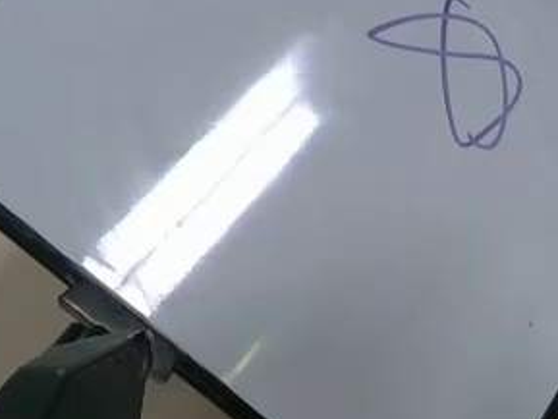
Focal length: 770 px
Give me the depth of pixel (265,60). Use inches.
around 8.6in
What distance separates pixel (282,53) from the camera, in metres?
around 0.221m
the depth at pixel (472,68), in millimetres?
around 237mm
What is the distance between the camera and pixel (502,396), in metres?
around 0.202m
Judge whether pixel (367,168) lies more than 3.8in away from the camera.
yep
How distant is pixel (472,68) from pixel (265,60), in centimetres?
around 6.6cm
